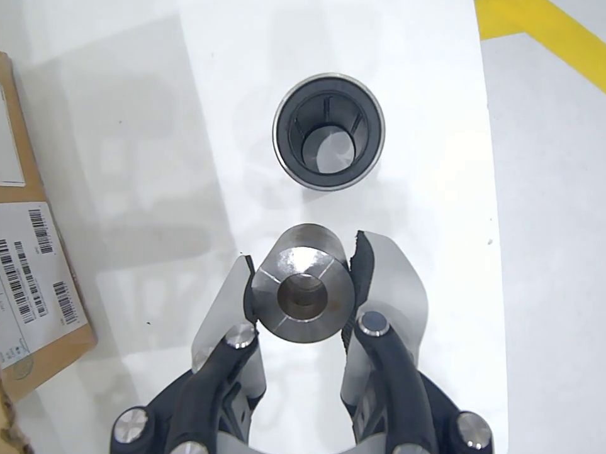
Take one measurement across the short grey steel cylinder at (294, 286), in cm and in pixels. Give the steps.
Actual span ≈ 3.4 cm
Endpoints: (254, 297), (348, 272)
Span in the image = sqrt((348 - 254)^2 + (297 - 272)^2) = 97 px
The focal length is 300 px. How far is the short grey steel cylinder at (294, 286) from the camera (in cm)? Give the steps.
Depth = focal length * actual span / span in the image = 300 * 3.4 / 97 = 10.5 cm
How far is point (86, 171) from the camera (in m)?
0.219
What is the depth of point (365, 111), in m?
0.131
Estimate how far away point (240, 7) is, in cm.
18.6
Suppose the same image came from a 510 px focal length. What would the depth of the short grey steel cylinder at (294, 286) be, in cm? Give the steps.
Depth = focal length * actual span / span in the image = 510 * 3.4 / 97 = 17.9 cm
